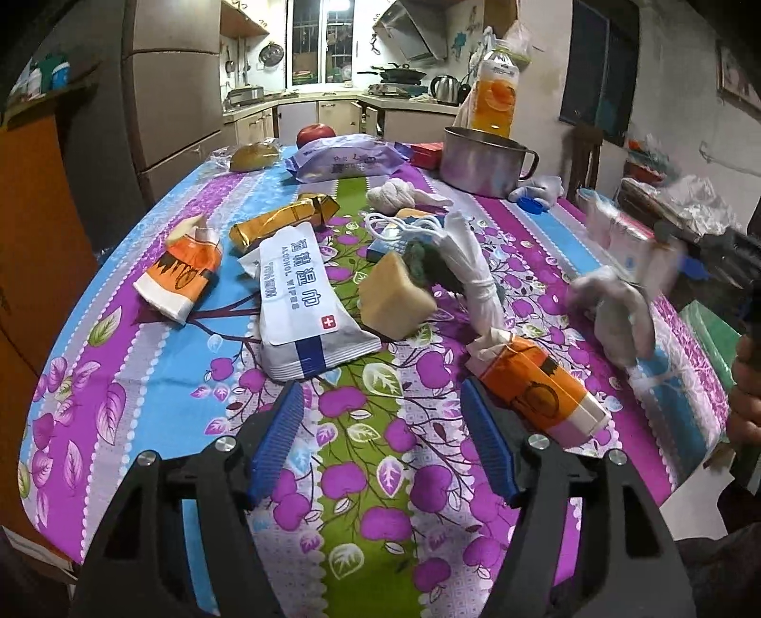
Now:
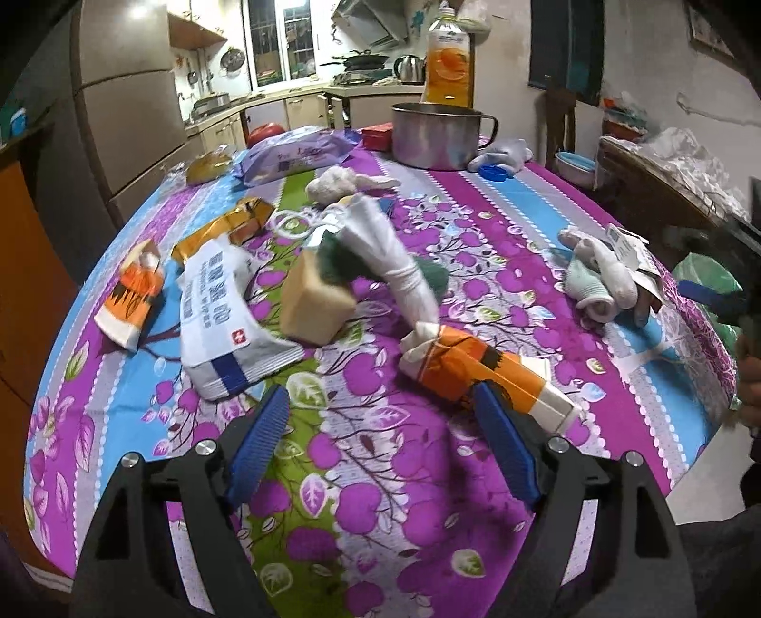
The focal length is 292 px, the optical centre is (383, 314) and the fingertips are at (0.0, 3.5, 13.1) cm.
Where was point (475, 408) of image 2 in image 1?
[526, 408]
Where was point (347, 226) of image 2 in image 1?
[448, 236]
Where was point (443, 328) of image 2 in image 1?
[514, 335]
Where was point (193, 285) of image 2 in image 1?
[274, 266]
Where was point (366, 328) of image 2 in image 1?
[434, 330]
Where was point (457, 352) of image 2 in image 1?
[523, 358]
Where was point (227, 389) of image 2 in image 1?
[304, 372]
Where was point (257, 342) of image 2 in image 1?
[344, 330]
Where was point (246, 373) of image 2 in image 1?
[326, 358]
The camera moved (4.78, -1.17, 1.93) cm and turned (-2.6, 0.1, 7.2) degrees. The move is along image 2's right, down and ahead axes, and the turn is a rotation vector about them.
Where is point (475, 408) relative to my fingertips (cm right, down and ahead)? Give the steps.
Match in image 1: (526, 408)
Lens distortion: too large to triangulate
Estimated depth ≈ 11.9 cm
Right of the camera ≈ 4.0 cm
Down from the camera ≈ 4.1 cm
From the fingertips = (right, down, depth) − fingertips = (4.0, 4.1, 11.9) − (0.0, 3.5, 13.1) = (4.0, 0.6, -1.2) cm
Between the fingers? maybe
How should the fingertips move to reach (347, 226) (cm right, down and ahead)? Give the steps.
Match in image 1: (448, 236)
Lens distortion: small
With the camera's turn undone = (448, 236) rotated by (2.6, -0.1, -7.2) degrees = (437, 214)
Shift in x = 437 − 347 = 90 px
Pixels from centre = 437 − 383 = 54 px
Depth = (focal length × move right − pixels from centre × move ahead) ÷ shift = (292 × 4.78 − 54 × 1.93) ÷ 90 = (1395.76 − 104.22) ÷ 90 = 1291.54 ÷ 90 = 14.4 cm
Right of the camera ≈ -1.8 cm
Down from the camera ≈ -4.5 cm
From the fingertips = (right, down, depth) − fingertips = (-1.8, -4.5, 14.4) − (0.0, 3.5, 13.1) = (-1.8, -8.0, 1.3) cm
Between the fingers? no
